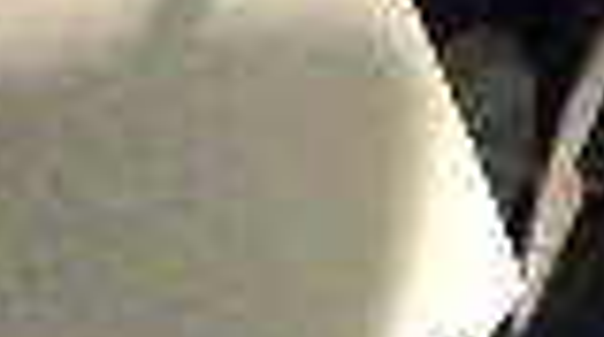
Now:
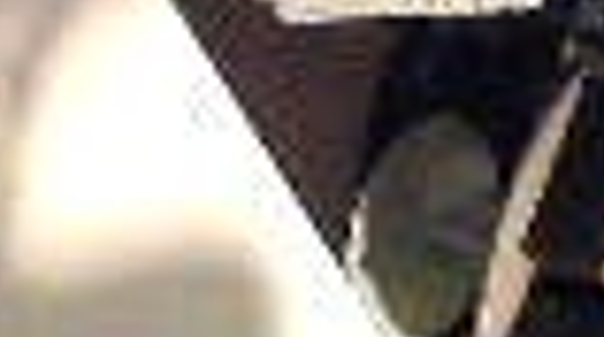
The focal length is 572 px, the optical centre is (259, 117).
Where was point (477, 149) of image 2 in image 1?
[515, 63]
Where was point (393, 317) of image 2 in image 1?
hidden
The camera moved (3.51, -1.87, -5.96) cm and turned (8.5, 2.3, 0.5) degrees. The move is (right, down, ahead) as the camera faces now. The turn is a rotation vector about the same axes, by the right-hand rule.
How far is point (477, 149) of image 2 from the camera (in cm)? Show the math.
In image 1: (515, 63)
Lens distortion: too large to triangulate
Depth by eye ≈ 155.5 cm
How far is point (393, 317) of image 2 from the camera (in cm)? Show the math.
In image 1: hidden, so can't triangulate
Depth by eye ≈ 140.9 cm
